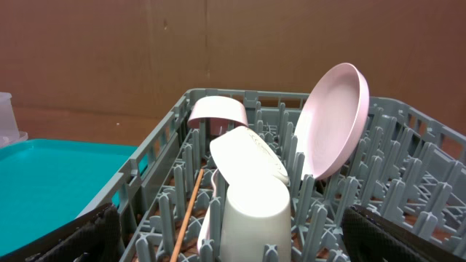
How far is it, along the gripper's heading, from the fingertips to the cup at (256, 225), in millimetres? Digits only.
72
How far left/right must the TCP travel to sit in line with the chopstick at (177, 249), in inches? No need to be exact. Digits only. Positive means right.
-2
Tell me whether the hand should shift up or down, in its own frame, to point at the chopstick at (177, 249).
down
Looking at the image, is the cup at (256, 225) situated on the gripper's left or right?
right
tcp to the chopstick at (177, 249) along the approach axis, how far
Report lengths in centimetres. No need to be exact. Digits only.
11
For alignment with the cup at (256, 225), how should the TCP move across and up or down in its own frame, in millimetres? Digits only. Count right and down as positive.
[21, 81]
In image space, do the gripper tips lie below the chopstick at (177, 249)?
no
